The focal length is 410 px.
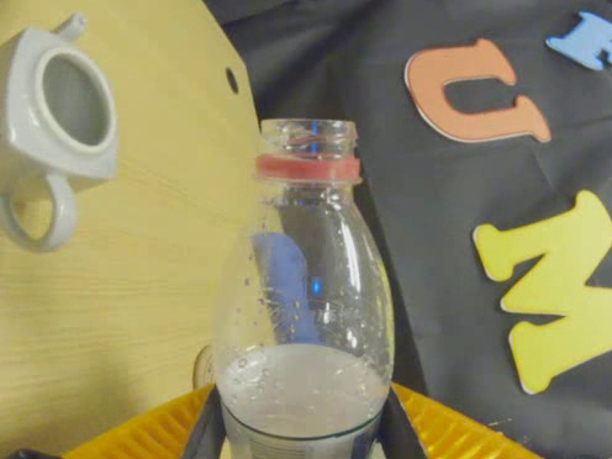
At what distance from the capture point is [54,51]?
0.12m

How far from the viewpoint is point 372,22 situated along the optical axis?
0.98 meters

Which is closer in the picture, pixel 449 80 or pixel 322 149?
pixel 322 149

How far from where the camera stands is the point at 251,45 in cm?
101.9

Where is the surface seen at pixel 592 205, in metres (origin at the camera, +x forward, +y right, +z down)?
(0.698, 0.625, -0.054)

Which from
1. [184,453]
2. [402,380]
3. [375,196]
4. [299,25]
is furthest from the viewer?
[299,25]

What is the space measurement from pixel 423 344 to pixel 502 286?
0.633 feet

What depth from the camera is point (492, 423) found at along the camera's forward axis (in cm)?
56.4

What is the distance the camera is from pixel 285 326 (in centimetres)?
10.8

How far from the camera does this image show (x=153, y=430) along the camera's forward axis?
101 millimetres

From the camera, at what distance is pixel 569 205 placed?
27.93 inches

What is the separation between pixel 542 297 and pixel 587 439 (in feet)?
1.12

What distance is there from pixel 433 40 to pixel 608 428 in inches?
44.73

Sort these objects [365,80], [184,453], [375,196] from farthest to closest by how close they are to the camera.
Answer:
[365,80], [375,196], [184,453]

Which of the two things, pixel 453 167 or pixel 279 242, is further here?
pixel 453 167

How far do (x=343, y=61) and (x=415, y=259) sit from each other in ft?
2.00

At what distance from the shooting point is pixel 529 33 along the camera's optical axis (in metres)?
0.94

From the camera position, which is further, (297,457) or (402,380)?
(402,380)

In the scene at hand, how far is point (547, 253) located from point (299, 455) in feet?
2.43

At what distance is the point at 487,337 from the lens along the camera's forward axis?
2.084 ft

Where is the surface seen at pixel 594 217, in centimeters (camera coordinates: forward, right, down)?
(68.6, 61.7, -2.3)

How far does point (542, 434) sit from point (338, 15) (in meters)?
1.29

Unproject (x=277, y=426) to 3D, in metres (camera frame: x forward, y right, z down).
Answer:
(0.107, -0.009, 0.068)
